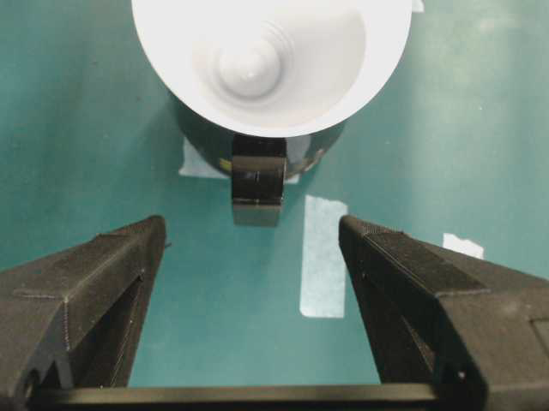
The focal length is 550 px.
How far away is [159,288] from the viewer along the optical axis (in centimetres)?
22.0

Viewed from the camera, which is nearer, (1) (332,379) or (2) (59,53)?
(1) (332,379)

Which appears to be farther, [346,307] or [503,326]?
[346,307]

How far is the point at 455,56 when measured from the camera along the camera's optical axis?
0.246 metres

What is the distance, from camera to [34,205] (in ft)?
0.744

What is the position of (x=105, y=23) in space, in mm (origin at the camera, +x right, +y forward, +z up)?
(-72, 247, 81)

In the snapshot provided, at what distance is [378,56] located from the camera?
0.164 metres

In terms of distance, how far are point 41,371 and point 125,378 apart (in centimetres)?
5.4

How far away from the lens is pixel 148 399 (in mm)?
73

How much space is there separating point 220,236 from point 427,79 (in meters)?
0.116

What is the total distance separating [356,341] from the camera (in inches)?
8.48

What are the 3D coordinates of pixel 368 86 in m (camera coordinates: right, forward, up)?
(0.030, 0.159, 0.034)

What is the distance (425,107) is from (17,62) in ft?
0.596

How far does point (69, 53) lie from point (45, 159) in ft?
0.165

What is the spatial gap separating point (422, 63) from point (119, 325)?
7.18 inches

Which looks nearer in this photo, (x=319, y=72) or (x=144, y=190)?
(x=319, y=72)

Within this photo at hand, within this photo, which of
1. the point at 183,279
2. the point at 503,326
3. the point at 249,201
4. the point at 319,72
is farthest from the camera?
the point at 183,279

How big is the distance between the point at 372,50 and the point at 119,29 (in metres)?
0.129

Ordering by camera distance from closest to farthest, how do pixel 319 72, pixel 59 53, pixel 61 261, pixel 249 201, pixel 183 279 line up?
pixel 61 261 < pixel 249 201 < pixel 319 72 < pixel 183 279 < pixel 59 53

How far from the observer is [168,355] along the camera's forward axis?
8.40 inches

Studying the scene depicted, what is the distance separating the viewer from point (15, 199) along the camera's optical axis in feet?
0.746

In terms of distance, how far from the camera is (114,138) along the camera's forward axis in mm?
234

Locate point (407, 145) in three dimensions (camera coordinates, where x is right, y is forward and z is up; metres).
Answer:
(0.062, 0.236, 0.025)
